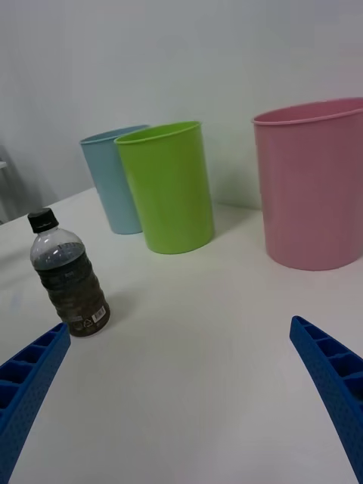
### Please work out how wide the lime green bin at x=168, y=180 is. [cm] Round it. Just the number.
14

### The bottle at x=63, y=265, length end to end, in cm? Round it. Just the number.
18

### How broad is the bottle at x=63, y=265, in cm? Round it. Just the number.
6

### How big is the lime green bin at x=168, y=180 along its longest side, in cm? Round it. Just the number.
27

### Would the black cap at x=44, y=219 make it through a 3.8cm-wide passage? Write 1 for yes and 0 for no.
1

